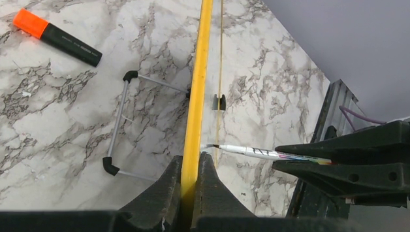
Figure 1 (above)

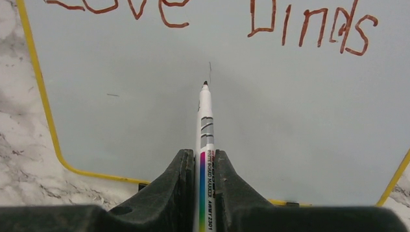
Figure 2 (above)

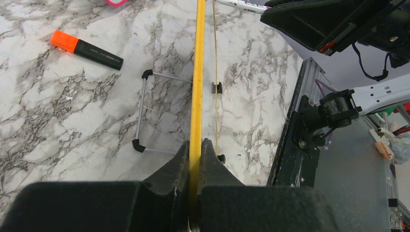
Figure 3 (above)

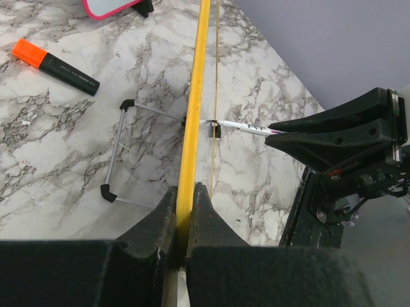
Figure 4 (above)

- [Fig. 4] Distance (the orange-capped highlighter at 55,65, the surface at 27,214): 18.7 centimetres.
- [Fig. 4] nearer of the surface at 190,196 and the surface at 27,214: The surface at 190,196.
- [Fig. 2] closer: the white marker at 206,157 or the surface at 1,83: The white marker at 206,157.
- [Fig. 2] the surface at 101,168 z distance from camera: 30.8 centimetres.
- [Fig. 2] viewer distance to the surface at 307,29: 20.3 centimetres.
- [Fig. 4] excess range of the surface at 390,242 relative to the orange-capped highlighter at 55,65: 37.6 centimetres.
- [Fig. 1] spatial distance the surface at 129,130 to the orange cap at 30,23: 17.5 centimetres.
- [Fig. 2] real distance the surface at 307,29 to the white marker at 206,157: 13.1 centimetres.
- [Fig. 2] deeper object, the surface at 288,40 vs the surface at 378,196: The surface at 378,196.
